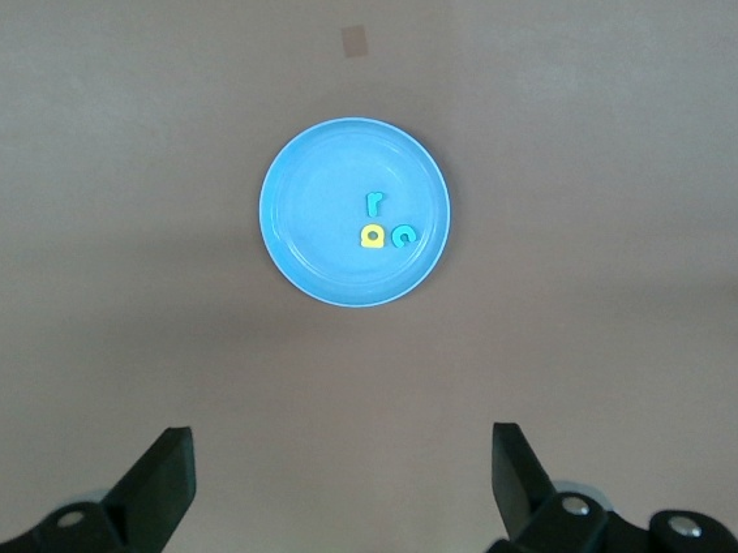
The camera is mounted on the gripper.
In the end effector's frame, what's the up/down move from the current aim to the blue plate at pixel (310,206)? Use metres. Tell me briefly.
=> About 0.070 m up.
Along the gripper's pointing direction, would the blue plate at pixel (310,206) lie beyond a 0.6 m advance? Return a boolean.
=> False
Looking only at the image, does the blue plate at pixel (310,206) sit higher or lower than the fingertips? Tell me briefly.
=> The blue plate at pixel (310,206) is higher in the image.
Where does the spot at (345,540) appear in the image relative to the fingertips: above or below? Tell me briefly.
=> In the image, the spot at (345,540) is below the fingertips.
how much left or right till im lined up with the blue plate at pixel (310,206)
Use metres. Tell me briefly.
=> Should be 0.062 m to the left.
